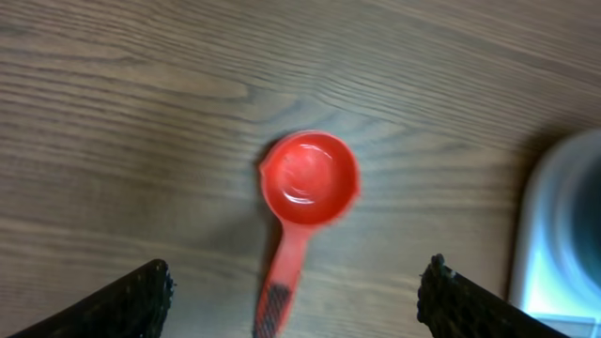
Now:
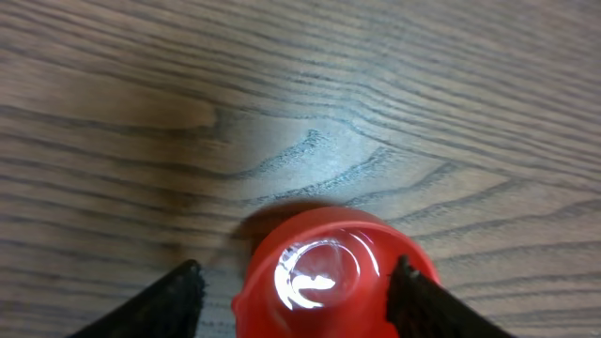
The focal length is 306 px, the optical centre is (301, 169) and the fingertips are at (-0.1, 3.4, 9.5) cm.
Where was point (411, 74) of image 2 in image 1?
[350, 71]
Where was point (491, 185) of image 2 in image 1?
[398, 132]
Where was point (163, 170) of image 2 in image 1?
[223, 118]
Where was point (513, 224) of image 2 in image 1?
[412, 154]
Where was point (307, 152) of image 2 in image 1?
[296, 111]
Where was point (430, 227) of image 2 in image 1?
[363, 154]
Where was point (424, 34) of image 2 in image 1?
[357, 51]
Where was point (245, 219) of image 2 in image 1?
[264, 144]
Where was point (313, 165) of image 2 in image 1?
[299, 118]
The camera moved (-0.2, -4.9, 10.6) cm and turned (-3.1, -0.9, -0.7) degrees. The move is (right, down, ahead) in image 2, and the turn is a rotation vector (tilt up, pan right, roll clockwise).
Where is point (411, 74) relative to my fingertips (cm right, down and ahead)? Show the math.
In image 1: (350, 71)
Lens distortion: small
Without the rotation = (350, 71) rotated by (3.1, 0.9, 0.7) degrees = (357, 53)
Disparity in x = 357 − 411 = -54 px
Pixels from centre = 357 − 301 = 56 px
Depth = (focal length × move right − pixels from centre × move ahead) ÷ disparity = (306 × (-0.2) − 56 × 10.6) ÷ (-54) = (-61.2 − 593.6) ÷ (-54) = -654.8 ÷ (-54) = 12.1 cm
Right of the camera = (x − centre x) × depth ÷ focal length = (411 − 301) × 12.1 ÷ 306 = 4.3 cm
Down from the camera = (y − centre y) × depth ÷ focal length = (74 − 169) × 12.1 ÷ 306 = -3.8 cm
From the fingertips = (right, down, depth) − fingertips = (4.3, -3.8, 12.1) − (-0.1, 3.4, 9.5) = (4.4, -7.2, 2.6) cm
Would the fingertips close on that exact spot? no
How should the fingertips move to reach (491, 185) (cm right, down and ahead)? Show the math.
In image 1: (398, 132)
Lens distortion: small
Without the rotation = (398, 132) rotated by (3.1, 0.9, 0.7) degrees = (405, 116)
Disparity in x = 405 − 491 = -86 px
Pixels from centre = 405 − 301 = 104 px
Depth = (focal length × move right − pixels from centre × move ahead) ÷ disparity = (306 × (-0.2) − 104 × 10.6) ÷ (-86) = (-61.2 − 1102.4) ÷ (-86) = -1163.6 ÷ (-86) = 13.5 cm
Right of the camera = (x − centre x) × depth ÷ focal length = (491 − 301) × 13.5 ÷ 306 = 8.4 cm
Down from the camera = (y − centre y) × depth ÷ focal length = (185 − 169) × 13.5 ÷ 306 = 0.7 cm
From the fingertips = (right, down, depth) − fingertips = (8.4, 0.7, 13.5) − (-0.1, 3.4, 9.5) = (8.5, -2.7, 4.0) cm
Would the fingertips close on that exact spot? no
